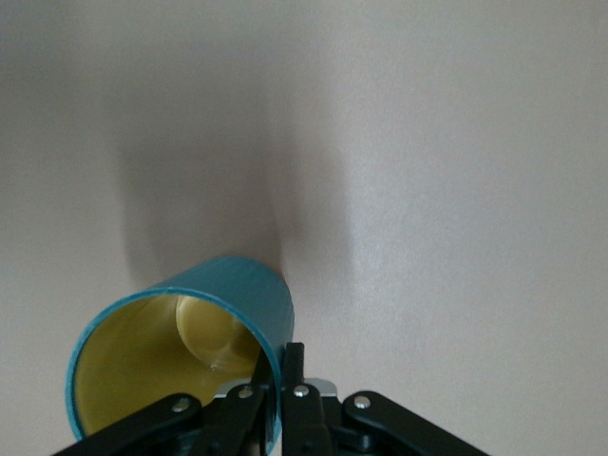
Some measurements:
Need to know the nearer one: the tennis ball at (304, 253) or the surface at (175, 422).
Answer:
The camera can't see the tennis ball from here.
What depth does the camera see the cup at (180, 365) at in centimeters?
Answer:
about 19.9 centimetres
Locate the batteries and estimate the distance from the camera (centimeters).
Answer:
I don't see the batteries anywhere in the frame.
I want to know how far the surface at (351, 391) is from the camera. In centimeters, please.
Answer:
about 23.7 centimetres
